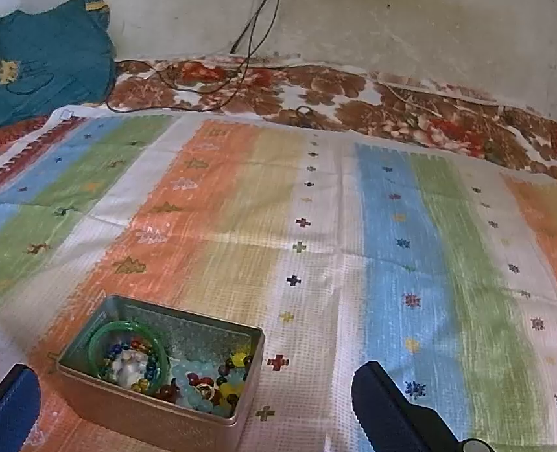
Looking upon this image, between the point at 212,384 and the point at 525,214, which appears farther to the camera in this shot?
the point at 525,214

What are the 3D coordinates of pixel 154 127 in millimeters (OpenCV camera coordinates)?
(-251, -208, 783)

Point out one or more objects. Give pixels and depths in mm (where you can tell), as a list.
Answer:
- green ring bangle (128, 351)
- brown floral cover (431, 111): 940 mm

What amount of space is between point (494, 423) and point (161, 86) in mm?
1029

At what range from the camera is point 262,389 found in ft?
1.077

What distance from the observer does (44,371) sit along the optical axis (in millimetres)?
301

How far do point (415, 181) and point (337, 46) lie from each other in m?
0.550

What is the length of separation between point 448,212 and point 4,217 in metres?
0.704

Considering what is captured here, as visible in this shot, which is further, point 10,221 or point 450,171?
point 450,171

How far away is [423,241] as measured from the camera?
0.545 metres

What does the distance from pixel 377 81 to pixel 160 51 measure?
65.7 centimetres

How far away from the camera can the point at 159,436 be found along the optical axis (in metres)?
0.257

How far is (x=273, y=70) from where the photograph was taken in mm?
1064

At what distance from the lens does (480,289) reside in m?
0.469

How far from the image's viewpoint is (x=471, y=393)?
341mm

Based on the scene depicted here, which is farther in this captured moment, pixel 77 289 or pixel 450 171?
pixel 450 171

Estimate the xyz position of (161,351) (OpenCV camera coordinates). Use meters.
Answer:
(-0.103, 0.113, 0.335)

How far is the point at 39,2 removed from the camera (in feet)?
3.492
